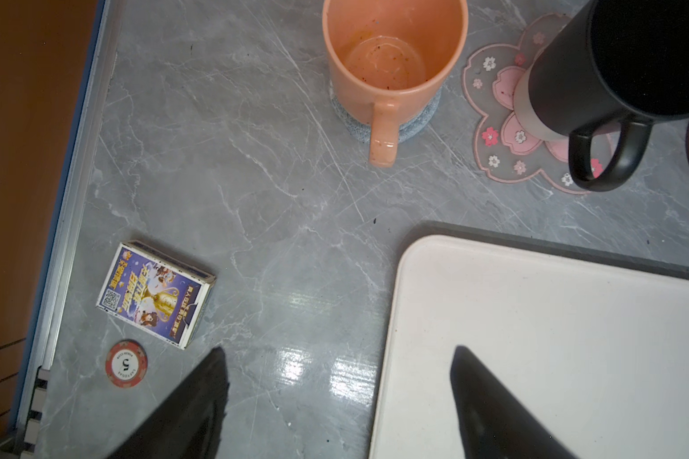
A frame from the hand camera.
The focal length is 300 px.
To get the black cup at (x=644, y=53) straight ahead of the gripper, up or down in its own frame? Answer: Up
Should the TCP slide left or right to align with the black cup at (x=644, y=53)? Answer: Right
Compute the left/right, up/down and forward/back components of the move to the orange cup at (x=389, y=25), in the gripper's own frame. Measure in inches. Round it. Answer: Right by 2 inches, then up by 4 inches, then forward by 9 inches
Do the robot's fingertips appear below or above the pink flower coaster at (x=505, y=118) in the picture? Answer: Below
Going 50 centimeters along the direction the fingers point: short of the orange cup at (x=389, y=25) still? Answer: Nope
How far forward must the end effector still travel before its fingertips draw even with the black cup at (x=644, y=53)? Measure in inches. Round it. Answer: 7 inches
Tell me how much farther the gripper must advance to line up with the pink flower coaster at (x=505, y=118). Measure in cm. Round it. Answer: 21 centimeters
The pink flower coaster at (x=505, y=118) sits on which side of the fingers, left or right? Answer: Right
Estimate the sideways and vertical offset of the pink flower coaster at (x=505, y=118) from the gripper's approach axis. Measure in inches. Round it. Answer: Right by 6 inches, then up by 1 inch
